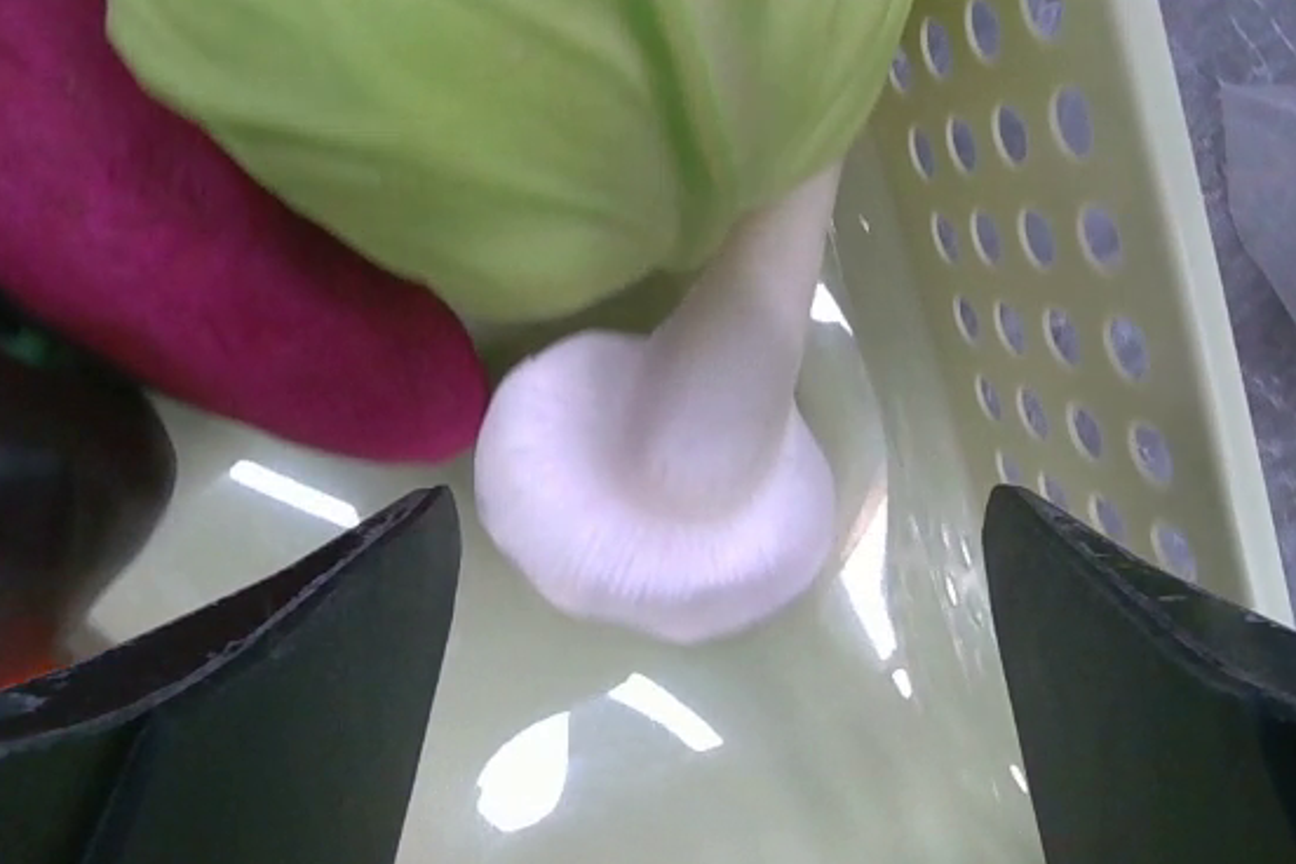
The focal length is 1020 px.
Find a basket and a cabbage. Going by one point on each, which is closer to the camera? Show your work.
Basket: pixel (757, 787), depth ≈ 20.6 cm
Cabbage: pixel (522, 31), depth ≈ 9.3 cm
Compare the depths: 9.3 < 20.6
Answer: cabbage
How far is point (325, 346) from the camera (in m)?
0.14
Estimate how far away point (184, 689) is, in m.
0.08
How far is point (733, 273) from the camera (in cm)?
16.2
